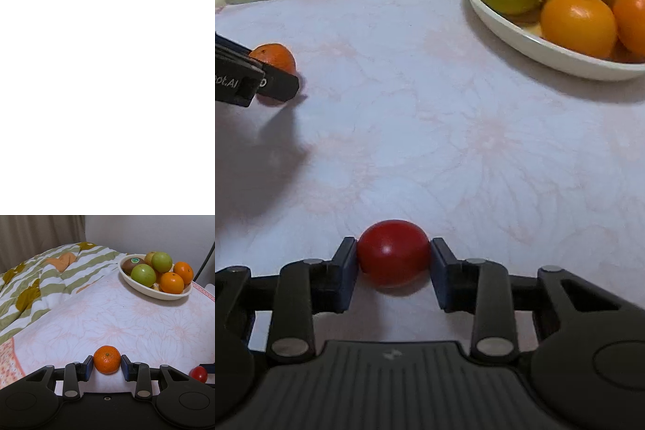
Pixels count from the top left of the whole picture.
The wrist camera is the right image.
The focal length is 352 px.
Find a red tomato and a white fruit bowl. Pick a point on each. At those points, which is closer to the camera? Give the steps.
Red tomato: pixel (392, 252), depth: about 13.9 cm
White fruit bowl: pixel (564, 56), depth: about 19.7 cm
Compare the depths: 13.9 < 19.7
Answer: red tomato
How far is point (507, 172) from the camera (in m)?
0.192
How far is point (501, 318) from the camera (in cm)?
6.6
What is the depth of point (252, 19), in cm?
29.0
